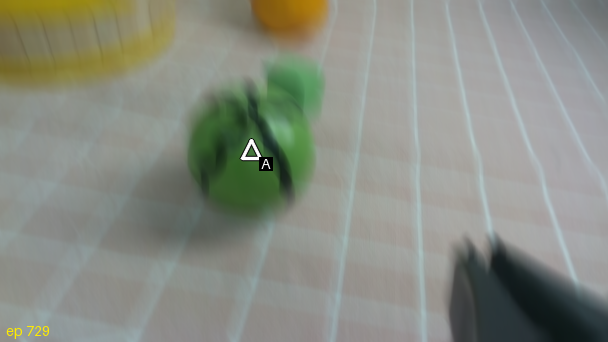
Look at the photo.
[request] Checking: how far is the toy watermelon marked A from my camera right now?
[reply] ~225mm
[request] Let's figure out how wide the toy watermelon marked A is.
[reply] ~72mm
